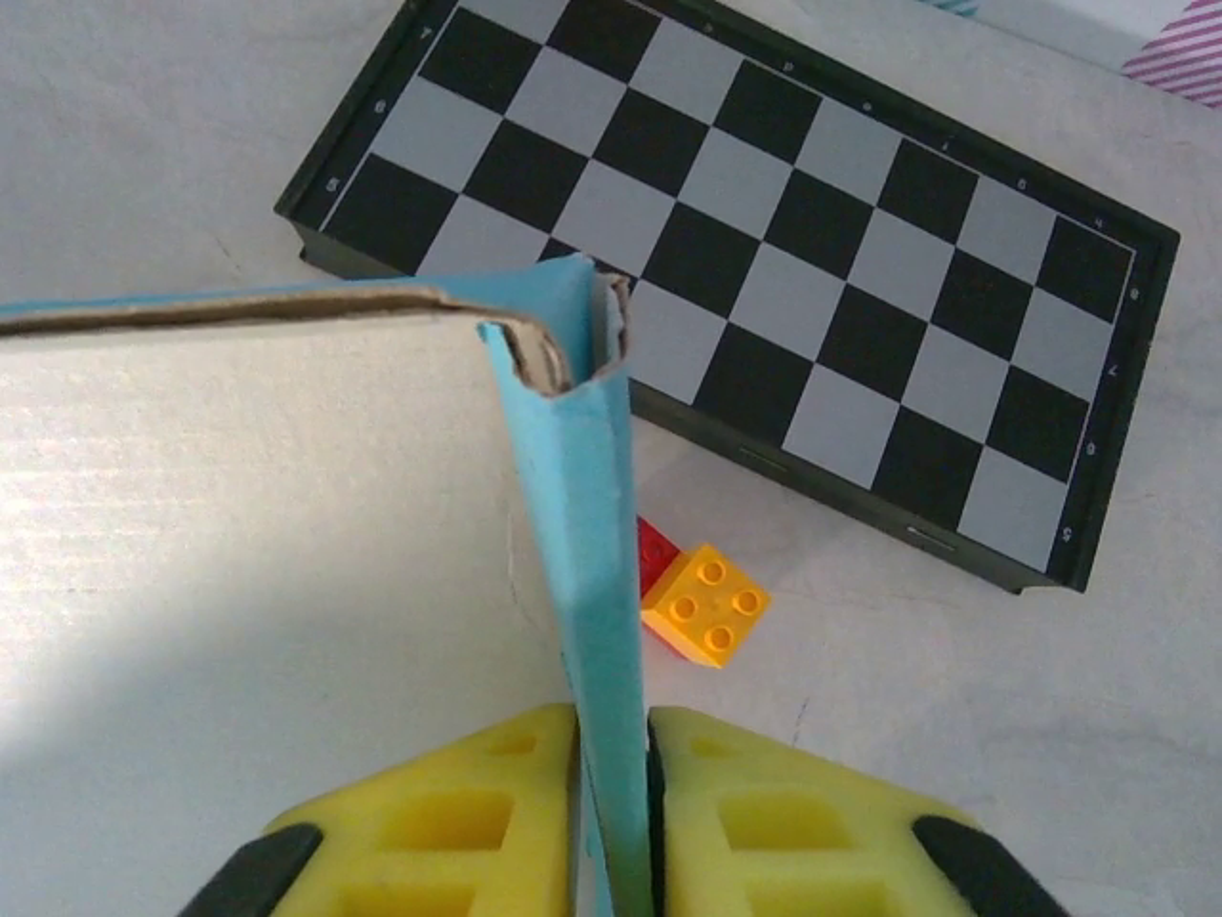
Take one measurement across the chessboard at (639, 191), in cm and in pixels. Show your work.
Real span ≈ 35.4 cm
Opposite edges: (367, 63), (1127, 421)
Apparent span = √((1127 - 367)² + (421 - 63)²) = 840 px
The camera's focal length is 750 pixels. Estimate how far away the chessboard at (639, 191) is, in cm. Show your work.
Depth = focal length × real span / apparent span = 750 × 35.4 / 840 = 31.6 cm
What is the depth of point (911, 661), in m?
0.329
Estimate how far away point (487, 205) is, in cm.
30.0
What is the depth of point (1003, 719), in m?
0.330
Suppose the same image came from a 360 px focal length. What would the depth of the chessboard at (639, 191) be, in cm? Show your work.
Depth = focal length × real span / apparent span = 360 × 35.4 / 840 = 15.2 cm
